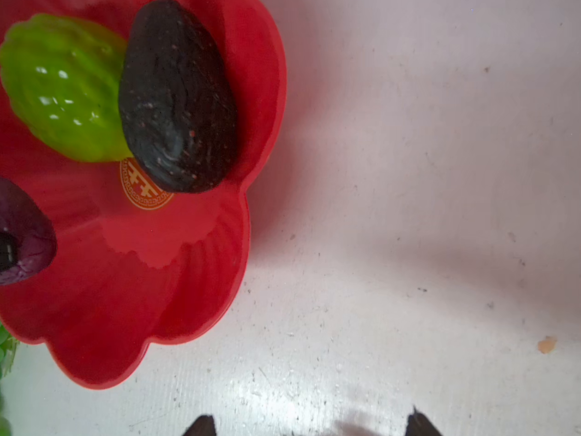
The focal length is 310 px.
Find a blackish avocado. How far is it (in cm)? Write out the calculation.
Position in the image: (176, 94)
Endpoints: (120, 113), (227, 81)
Apparent size = √((227 - 120)² + (113 - 81)²) = 112 px
True size ≈ 5.6 cm
Depth = focal length · true size / apparent size = 310 · 5.6 / 112 = 15.5 cm
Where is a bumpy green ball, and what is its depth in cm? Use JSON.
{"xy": [62, 56], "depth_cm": 16.7}
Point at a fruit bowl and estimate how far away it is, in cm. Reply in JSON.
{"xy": [141, 279], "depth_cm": 21.9}
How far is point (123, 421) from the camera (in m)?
0.237
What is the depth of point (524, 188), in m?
0.143
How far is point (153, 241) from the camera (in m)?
0.223
